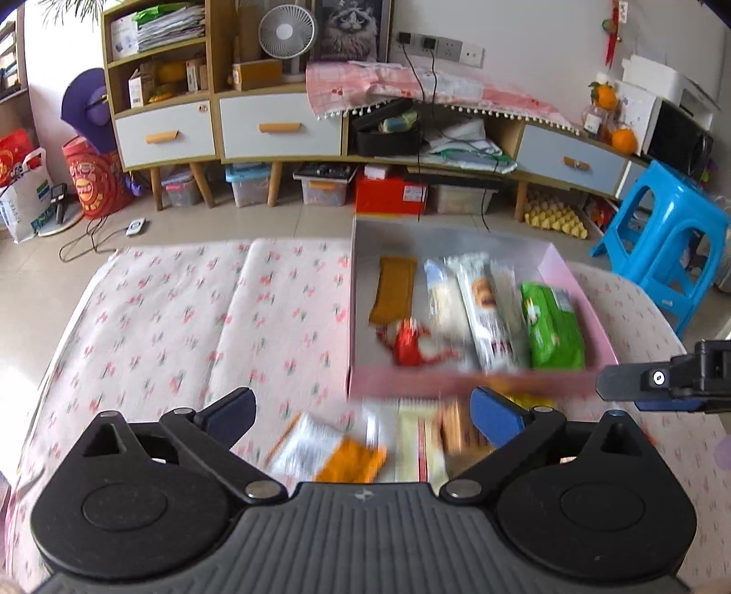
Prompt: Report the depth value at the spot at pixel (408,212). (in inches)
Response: 41.7 inches.

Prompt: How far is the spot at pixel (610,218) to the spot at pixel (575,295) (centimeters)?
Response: 115.0 centimeters.

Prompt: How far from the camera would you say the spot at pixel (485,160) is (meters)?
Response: 0.895 meters.

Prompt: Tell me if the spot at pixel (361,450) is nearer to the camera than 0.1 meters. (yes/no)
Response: No.

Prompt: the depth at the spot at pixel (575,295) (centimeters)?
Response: 32.1 centimeters.

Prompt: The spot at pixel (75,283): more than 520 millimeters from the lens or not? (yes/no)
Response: Yes.

